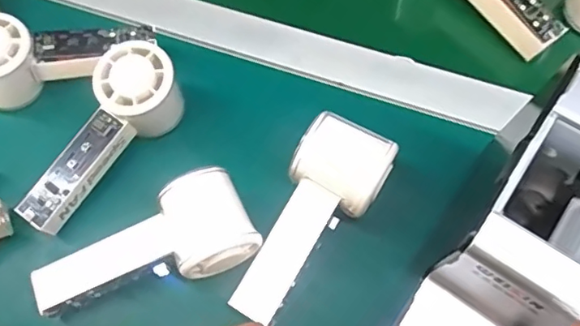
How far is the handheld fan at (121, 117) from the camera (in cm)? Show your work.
Endpoints: (14, 208), (173, 65)
Actual size ≈ 15.7 cm
Size in the image = sqrt((173 - 14)^2 + (208 - 65)^2) = 214 px
Focal length ≈ 540 px
Distance from the camera = focal length * actual size / size in the image = 540 * 15.7 / 214 = 39.6 cm
